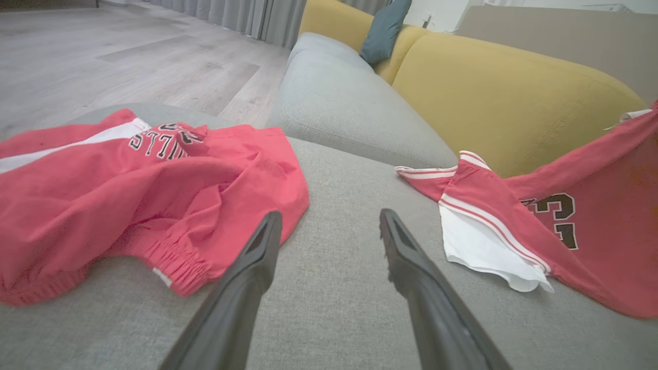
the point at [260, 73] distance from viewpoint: 195.3 centimeters.
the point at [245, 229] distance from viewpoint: 20.5 centimeters.
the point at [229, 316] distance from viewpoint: 6.2 centimeters.
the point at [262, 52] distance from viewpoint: 260.5 centimeters.
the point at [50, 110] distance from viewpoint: 81.9 centimeters.
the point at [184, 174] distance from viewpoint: 17.8 centimeters.
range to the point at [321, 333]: 17.3 centimeters.
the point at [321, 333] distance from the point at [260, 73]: 213.8 centimeters.
